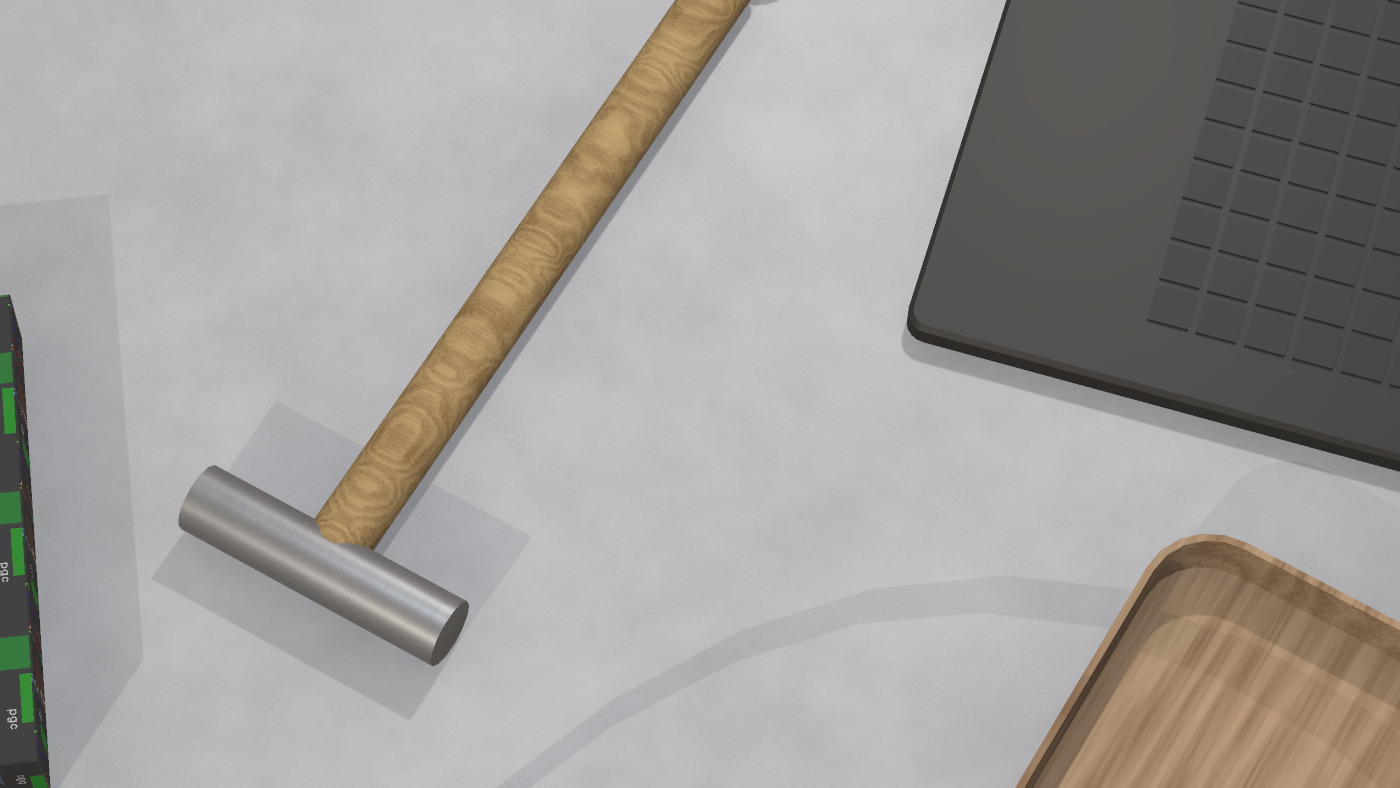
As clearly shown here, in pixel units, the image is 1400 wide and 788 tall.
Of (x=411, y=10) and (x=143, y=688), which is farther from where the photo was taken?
(x=411, y=10)

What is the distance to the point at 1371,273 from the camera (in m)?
1.558

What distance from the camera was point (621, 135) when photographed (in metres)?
1.568

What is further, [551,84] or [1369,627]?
[551,84]

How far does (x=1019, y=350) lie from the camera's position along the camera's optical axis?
154.1 centimetres

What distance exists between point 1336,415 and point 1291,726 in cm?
12.7

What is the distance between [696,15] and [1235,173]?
22.1cm

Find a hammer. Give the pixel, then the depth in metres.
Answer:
(456, 372), 1.518 metres

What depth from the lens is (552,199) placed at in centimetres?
155.4

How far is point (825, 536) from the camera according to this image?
1516 millimetres

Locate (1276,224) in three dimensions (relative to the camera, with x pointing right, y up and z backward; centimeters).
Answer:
(22.4, 6.6, -156.9)

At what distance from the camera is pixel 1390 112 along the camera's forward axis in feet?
5.225

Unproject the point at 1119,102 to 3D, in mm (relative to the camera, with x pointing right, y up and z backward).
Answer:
(166, 115, -1594)

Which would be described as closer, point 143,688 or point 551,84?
point 143,688

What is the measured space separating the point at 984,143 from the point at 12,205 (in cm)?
38.1

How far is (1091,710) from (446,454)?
262 millimetres

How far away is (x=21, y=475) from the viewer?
1484 millimetres

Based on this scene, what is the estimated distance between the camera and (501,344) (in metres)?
1.530
